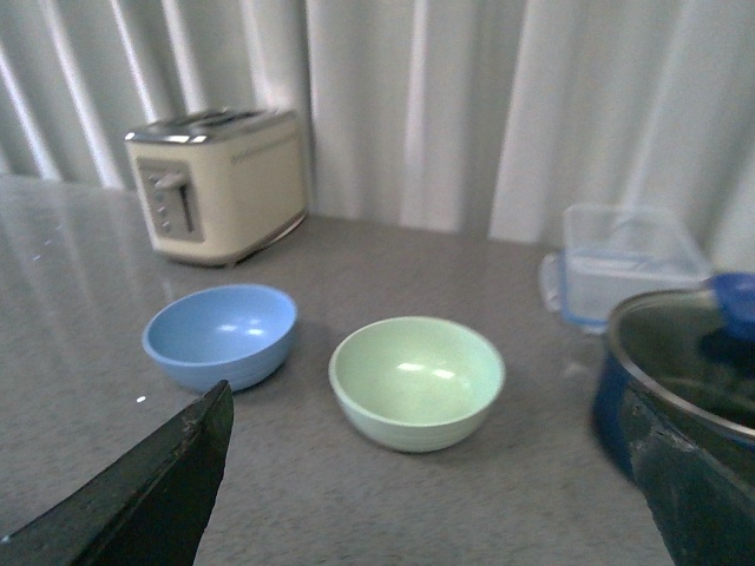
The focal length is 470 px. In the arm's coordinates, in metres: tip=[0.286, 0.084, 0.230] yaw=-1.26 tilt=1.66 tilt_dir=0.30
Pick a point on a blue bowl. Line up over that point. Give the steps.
Blue bowl: pixel (222, 336)
Spot straight below the gripper: below the picture
Gap right in the picture ≈ -0.176 m
Gap up in the picture ≈ 0.336 m
Picture right, in the arm's axes = (cos(yaw), sin(yaw)) = (cos(-1.26), sin(-1.26)) = (0.306, -0.952)
Picture up, in the arm's axes = (-sin(yaw), cos(yaw)) = (0.952, 0.306)
Move = gap right * picture right + gap up * picture up = -0.176 * (0.306, -0.952) + 0.336 * (0.952, 0.306) = (0.266, 0.270) m
Target = tip + move = (0.286, 0.084) + (0.266, 0.270) = (0.552, 0.354) m
Distance to move = sqrt(0.266^2 + 0.270^2) = 0.379 m
Lined up before moving (within 0.02 m)? 0.379 >= 0.02, so no
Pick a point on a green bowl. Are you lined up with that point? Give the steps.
Green bowl: pixel (415, 381)
Spot straight below the gripper: below the picture
Gap right in the picture ≈ 0.019 m
Gap up in the picture ≈ 0.267 m
Picture right, in the arm's axes = (cos(yaw), sin(yaw)) = (cos(-1.26), sin(-1.26)) = (0.306, -0.952)
Picture up, in the arm's axes = (-sin(yaw), cos(yaw)) = (0.952, 0.306)
Move = gap right * picture right + gap up * picture up = 0.019 * (0.306, -0.952) + 0.267 * (0.952, 0.306) = (0.260, 0.064) m
Target = tip + move = (0.286, 0.084) + (0.260, 0.064) = (0.546, 0.148) m
Distance to move = sqrt(0.260^2 + 0.064^2) = 0.268 m
Lined up (within 0.02 m)? 0.268 >= 0.02, so no
